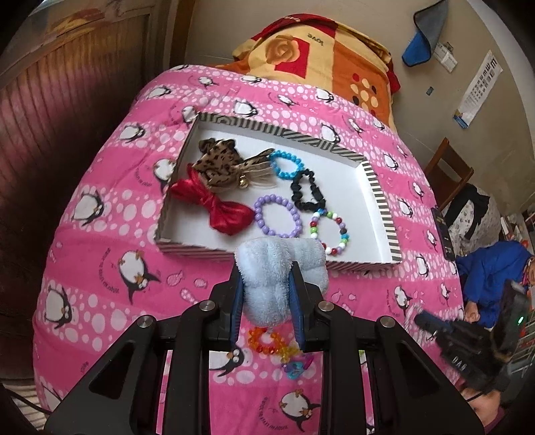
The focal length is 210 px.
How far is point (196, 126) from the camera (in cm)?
29.6
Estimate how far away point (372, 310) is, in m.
0.24
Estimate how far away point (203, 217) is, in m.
0.24
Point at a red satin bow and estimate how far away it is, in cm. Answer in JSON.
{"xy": [229, 216], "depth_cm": 23.4}
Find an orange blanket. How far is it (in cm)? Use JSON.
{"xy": [314, 50], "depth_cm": 45.0}
